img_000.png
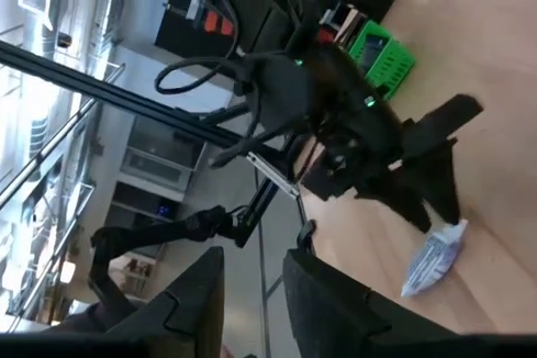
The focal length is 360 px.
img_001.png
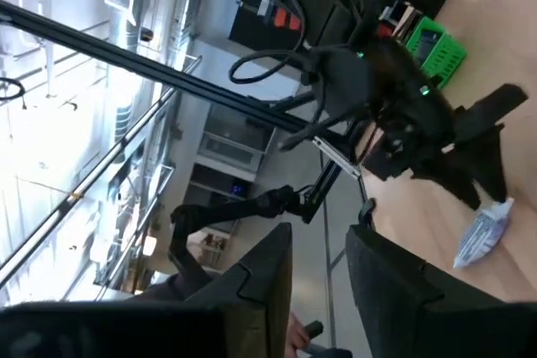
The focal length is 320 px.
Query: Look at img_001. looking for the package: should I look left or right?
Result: right
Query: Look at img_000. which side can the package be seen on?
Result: right
